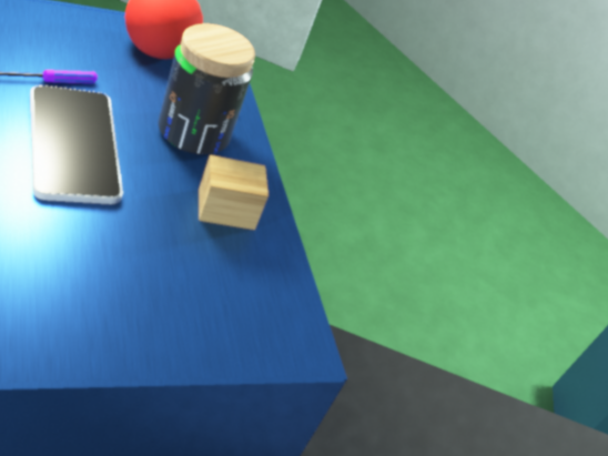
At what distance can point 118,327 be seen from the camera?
585 millimetres

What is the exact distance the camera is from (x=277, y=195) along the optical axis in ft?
2.486

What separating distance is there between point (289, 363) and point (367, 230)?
7.809ft

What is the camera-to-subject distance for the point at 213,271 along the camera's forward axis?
0.658m

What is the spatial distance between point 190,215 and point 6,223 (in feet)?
0.513

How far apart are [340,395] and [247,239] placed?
0.534 m

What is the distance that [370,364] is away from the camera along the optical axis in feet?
4.034

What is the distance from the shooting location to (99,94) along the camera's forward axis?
2.514 feet

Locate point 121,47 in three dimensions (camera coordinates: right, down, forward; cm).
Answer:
(-20.1, -19.9, 85.4)

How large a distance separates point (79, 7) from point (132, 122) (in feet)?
0.682

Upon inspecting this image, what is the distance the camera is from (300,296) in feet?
2.198

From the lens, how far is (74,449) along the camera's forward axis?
594 millimetres

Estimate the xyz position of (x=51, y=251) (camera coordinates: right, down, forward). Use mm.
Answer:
(-200, 18, 616)

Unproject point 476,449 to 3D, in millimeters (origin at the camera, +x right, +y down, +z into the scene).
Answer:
(259, 333, 1177)

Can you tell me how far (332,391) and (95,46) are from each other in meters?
0.463

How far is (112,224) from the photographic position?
0.659m

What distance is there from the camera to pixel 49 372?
0.540 metres
